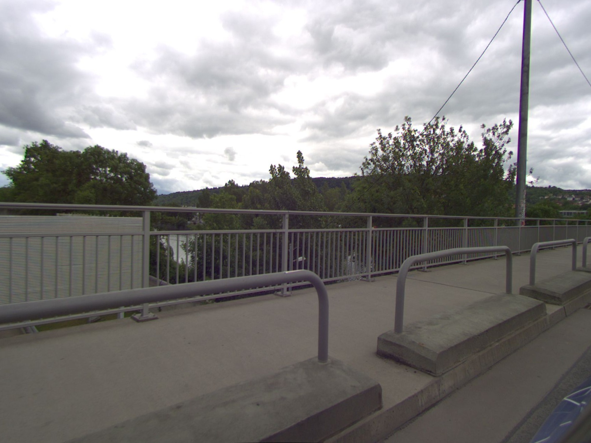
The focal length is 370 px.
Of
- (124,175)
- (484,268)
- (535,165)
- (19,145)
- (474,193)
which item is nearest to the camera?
(484,268)

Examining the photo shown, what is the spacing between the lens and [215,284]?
107 feet

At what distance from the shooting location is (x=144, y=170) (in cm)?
4646

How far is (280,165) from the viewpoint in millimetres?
20952

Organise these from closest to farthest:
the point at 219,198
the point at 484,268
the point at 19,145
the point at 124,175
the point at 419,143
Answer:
1. the point at 484,268
2. the point at 419,143
3. the point at 219,198
4. the point at 124,175
5. the point at 19,145

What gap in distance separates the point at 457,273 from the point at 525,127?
32.2ft

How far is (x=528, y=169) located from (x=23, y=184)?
65.9m

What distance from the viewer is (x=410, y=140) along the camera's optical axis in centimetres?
1636

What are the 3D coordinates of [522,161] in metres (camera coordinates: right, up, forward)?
(9.06, 2.32, 15.02)

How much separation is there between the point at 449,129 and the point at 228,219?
84.5ft

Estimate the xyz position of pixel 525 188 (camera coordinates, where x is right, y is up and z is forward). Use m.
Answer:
(9.17, 1.28, 15.01)

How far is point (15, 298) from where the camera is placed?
15693 millimetres

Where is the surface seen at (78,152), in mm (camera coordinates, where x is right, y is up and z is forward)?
(-29050, 8950, 47971)

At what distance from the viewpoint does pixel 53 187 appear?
38707 millimetres

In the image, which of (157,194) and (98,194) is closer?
(98,194)

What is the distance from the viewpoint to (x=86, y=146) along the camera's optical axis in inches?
1573

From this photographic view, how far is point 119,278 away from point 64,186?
30799 millimetres

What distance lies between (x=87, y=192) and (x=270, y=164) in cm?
2316

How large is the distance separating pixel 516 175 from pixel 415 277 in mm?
12879

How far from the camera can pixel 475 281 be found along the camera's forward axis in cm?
750

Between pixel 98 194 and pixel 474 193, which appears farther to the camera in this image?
pixel 98 194

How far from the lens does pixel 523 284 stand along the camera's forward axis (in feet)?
24.2

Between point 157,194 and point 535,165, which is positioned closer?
point 535,165
